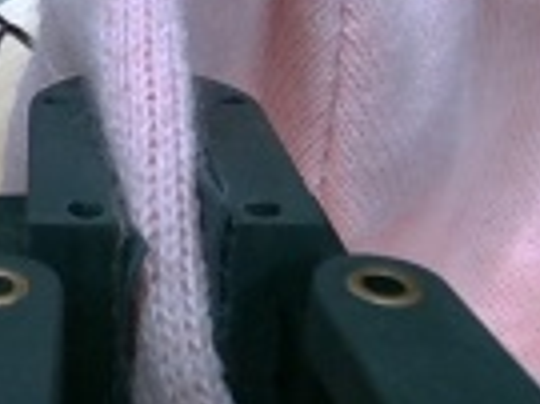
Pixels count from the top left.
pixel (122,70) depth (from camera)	0.092 m
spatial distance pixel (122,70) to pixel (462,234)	0.110 m
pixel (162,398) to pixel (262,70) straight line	0.066 m
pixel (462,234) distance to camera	0.187 m
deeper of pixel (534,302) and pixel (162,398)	pixel (534,302)
